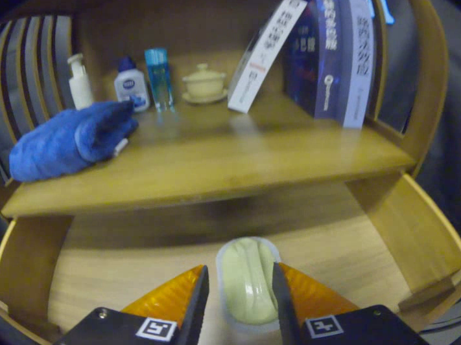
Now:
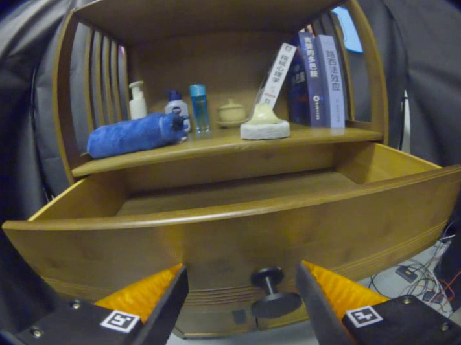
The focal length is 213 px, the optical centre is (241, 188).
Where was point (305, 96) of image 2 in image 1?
[312, 74]
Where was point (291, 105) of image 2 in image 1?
[289, 74]
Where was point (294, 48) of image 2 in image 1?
[304, 4]
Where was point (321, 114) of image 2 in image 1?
[332, 103]
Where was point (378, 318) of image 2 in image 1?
on the gripper
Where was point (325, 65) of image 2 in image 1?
[353, 37]
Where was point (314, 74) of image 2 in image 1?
[331, 45]
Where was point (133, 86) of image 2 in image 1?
[73, 61]
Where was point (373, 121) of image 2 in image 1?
[407, 135]
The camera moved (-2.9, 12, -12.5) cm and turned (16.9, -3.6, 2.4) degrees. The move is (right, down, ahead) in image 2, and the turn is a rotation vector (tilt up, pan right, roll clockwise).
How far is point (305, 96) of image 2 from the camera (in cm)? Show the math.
Match in image 1: (312, 74)
Lens distortion: too large to triangulate
Depth by eye ≈ 41.1 cm
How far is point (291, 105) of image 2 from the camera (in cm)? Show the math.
Match in image 1: (289, 74)
Lens distortion: too large to triangulate
Depth by eye ≈ 52.4 cm
